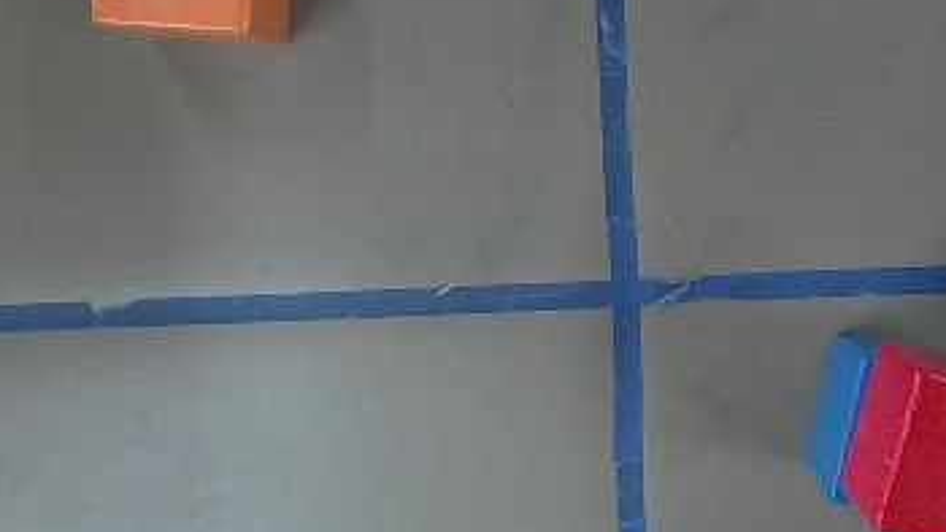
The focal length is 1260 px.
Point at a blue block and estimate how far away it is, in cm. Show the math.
Pixel: (850, 355)
Opposite edges: (824, 486), (852, 334)
Size in the image = √((852 − 824)² + (486 − 334)²) = 155 px
Actual size ≈ 5.2 cm
Depth = focal length × actual size ÷ size in the image = 1260 × 5.2 ÷ 155 = 42.3 cm
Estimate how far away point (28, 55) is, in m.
0.434
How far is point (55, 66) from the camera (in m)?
0.435
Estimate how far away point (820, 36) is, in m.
0.434
